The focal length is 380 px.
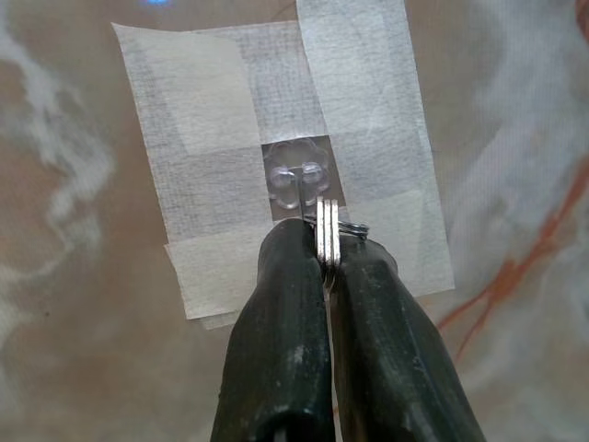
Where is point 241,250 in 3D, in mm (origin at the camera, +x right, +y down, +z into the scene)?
(-19, 12, 127)

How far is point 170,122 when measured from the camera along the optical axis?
0.113 metres

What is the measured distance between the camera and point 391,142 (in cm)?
12.7

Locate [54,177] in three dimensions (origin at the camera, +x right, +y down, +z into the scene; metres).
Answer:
(-0.074, -0.012, 0.112)

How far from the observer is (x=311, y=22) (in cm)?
11.3

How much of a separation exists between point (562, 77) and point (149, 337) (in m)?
0.174

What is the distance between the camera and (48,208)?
114 millimetres

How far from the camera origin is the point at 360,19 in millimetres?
116

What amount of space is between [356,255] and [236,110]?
62 millimetres

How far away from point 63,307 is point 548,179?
0.181 m

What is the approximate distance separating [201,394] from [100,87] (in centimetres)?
11.2

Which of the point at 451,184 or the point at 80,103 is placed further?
the point at 451,184

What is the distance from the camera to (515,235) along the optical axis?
14.7 centimetres

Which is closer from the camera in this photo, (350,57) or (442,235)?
(350,57)

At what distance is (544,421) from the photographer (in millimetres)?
178

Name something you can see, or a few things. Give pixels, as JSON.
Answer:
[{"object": "small clear hook", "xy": [296, 180]}, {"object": "silver key ring", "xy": [327, 231]}]

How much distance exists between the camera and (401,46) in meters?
0.120
